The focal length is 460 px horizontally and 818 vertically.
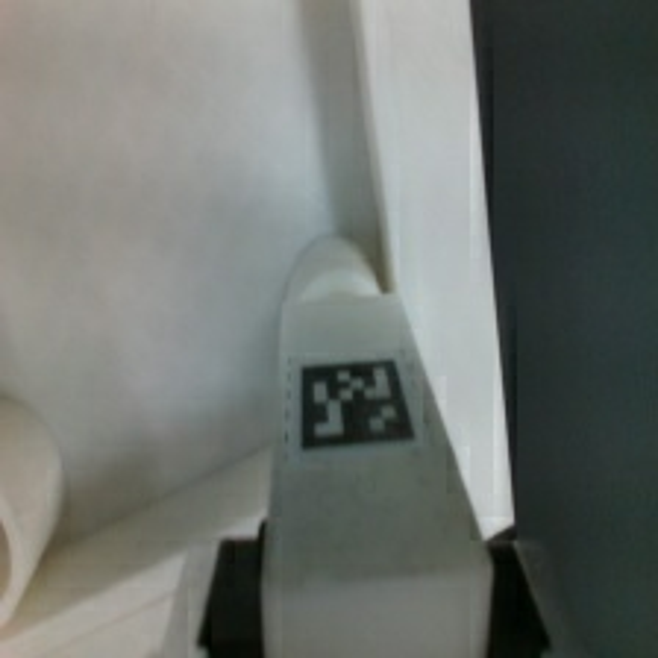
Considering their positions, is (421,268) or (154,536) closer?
(421,268)

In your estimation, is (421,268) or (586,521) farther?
(586,521)

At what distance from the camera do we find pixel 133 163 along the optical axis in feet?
0.47

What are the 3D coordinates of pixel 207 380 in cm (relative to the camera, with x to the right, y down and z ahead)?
(-4.3, 1.1, 15.8)

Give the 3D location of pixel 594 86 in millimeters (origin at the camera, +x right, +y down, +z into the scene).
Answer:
(86, -44, 154)

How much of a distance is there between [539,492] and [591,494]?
0.02 metres

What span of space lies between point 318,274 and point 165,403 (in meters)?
0.06

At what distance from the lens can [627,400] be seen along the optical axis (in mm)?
175

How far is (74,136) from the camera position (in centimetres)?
14.2

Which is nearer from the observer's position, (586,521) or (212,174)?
(212,174)

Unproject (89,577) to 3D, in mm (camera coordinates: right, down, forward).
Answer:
(-78, 46, 149)

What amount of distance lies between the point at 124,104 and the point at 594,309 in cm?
16.3

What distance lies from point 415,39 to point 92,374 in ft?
0.39

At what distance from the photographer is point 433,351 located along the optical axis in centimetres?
13.5

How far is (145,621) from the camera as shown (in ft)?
0.47

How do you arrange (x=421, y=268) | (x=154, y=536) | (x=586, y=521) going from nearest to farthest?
1. (x=421, y=268)
2. (x=154, y=536)
3. (x=586, y=521)

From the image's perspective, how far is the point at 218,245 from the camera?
5.93 inches

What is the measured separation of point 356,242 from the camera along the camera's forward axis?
0.502 feet

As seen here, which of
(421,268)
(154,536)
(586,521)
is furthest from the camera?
(586,521)

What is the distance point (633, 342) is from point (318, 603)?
157 millimetres

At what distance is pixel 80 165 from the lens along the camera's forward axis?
144 millimetres

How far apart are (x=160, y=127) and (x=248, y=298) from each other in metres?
0.04

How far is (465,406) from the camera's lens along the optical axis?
13.9 cm
